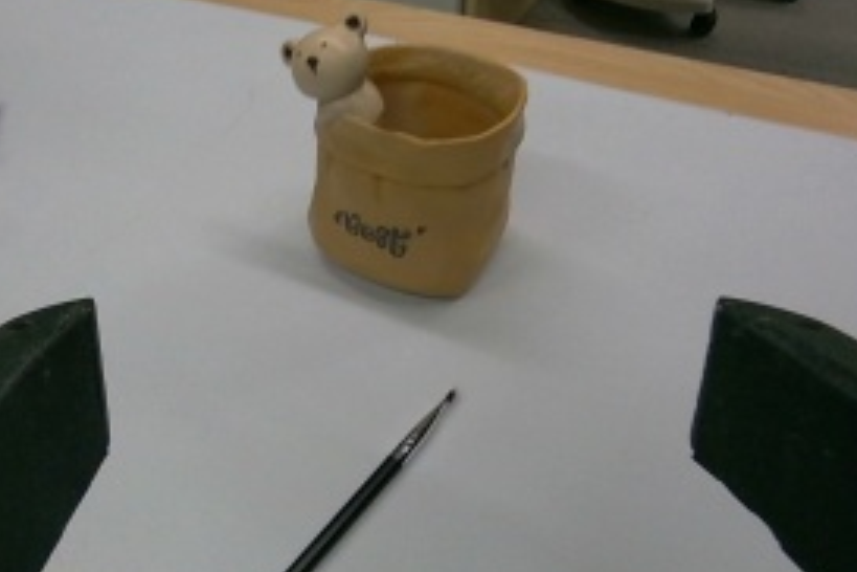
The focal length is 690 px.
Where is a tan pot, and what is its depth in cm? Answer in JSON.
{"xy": [409, 196], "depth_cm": 24.3}
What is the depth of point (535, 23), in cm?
179.0
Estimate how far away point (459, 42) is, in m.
0.473
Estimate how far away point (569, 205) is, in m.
0.319
